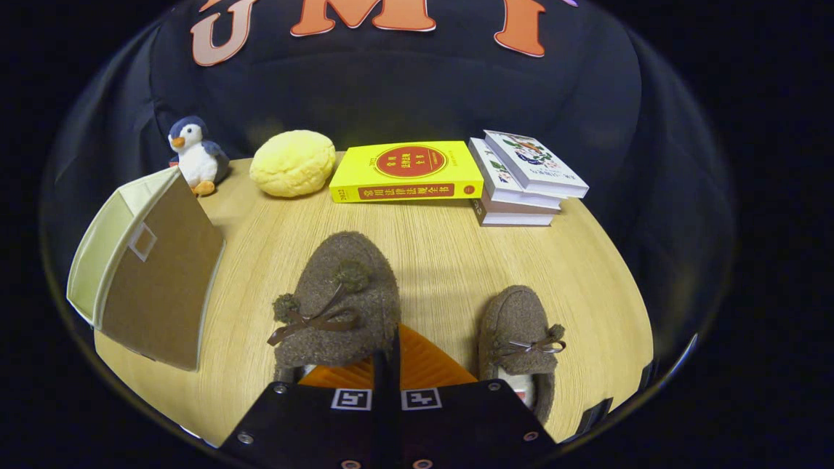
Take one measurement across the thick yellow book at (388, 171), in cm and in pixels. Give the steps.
True size ≈ 26.1 cm
Opposite edges: (334, 174), (478, 168)
Apparent size = √((478 − 334)² + (174 − 168)²) = 144 px
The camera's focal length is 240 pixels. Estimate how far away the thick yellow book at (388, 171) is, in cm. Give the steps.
Depth = focal length × true size ÷ apparent size = 240 × 26.1 ÷ 144 = 43.5 cm
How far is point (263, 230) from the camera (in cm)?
36.2
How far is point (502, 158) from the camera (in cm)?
43.6
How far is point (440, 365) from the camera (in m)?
0.092
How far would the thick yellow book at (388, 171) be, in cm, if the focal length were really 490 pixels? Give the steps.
Depth = focal length × true size ÷ apparent size = 490 × 26.1 ÷ 144 = 88.8 cm
